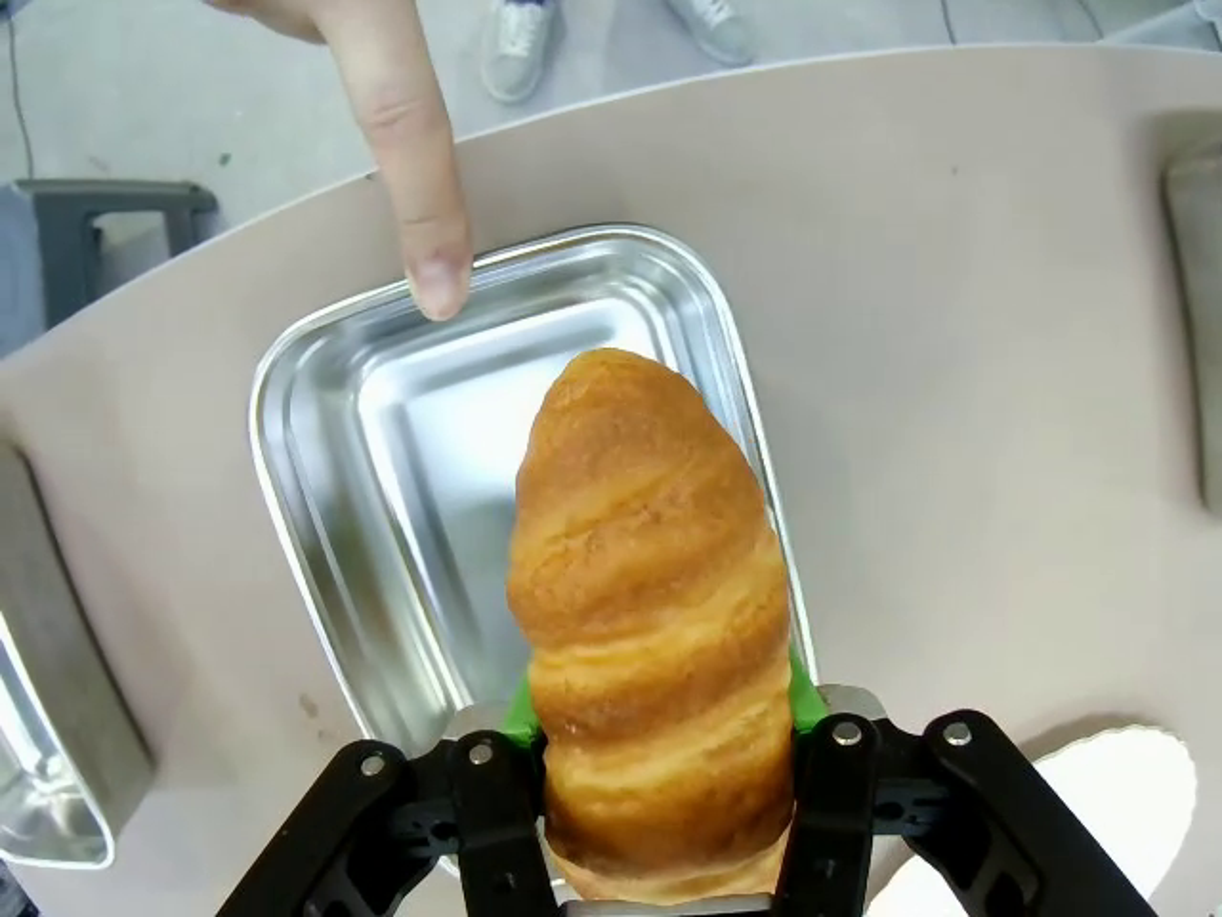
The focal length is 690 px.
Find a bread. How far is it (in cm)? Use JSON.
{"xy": [646, 568], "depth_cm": 10.2}
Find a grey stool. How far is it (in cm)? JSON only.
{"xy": [48, 234], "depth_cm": 62.4}
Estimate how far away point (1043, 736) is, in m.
0.255
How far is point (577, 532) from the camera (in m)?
0.105
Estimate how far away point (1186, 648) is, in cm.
25.1
